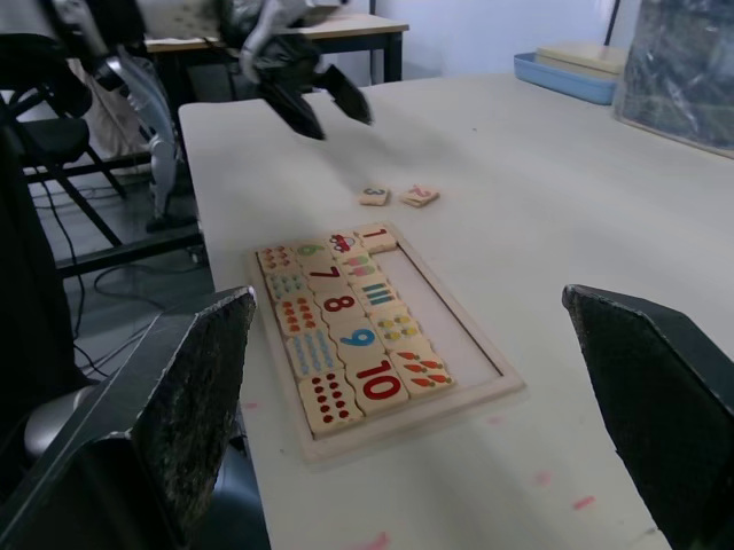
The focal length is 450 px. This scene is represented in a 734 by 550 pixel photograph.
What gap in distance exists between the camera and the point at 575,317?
0.096m

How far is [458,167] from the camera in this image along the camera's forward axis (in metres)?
0.490

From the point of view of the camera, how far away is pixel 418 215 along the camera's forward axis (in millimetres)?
407

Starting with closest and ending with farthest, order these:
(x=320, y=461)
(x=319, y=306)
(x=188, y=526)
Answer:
(x=188, y=526) < (x=320, y=461) < (x=319, y=306)

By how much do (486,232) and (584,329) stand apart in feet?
0.978

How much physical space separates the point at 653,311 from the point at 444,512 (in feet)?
0.517

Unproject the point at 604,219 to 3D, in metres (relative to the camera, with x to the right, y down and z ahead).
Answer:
(0.212, -0.046, 0.392)

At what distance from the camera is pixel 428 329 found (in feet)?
0.935

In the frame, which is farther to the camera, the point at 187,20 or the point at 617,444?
the point at 187,20

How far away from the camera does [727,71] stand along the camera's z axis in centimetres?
47.4

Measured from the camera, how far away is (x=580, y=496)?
198 millimetres

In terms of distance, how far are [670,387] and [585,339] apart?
26 millimetres

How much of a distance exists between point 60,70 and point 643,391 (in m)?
0.461

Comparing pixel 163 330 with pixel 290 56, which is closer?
pixel 163 330

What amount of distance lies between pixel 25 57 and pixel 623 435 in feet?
1.508

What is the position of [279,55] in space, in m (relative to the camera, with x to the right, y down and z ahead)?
(-0.073, -0.183, 0.375)

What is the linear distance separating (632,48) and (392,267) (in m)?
0.482

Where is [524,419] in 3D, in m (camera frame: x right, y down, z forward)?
(0.083, 0.078, 0.232)

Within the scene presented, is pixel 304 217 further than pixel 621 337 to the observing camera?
Yes

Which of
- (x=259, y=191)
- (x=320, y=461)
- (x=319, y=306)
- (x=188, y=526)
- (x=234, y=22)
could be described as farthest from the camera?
(x=259, y=191)

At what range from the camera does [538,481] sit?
0.672 ft

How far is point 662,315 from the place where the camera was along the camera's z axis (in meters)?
0.072

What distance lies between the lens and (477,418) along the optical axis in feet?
0.766
